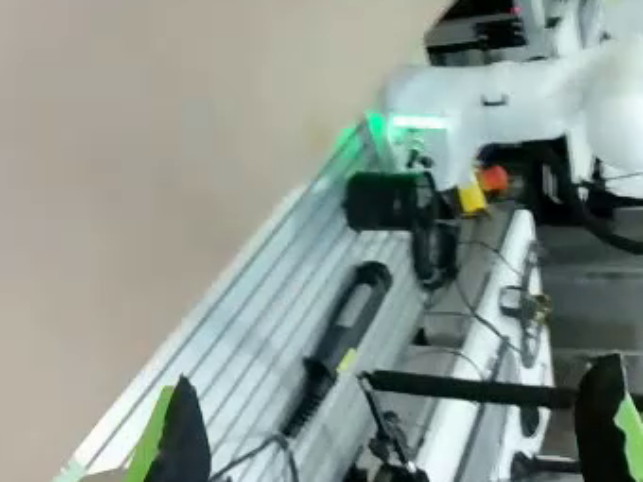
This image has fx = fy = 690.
Query: I need to know: is pixel (74, 399) over 80 cm from the camera?
Result: Nope
Query: Estimate how far from the lens pixel (560, 473) is.
Result: 109.2 cm
Query: How far from the camera would you say pixel (184, 246) is?
Result: 42.1 cm
Query: Pixel (335, 344) — depth?
Result: 82.7 cm
Query: For this image, is the camera closer to pixel (78, 441) or not, when compared with pixel (558, 284)?
Result: Yep
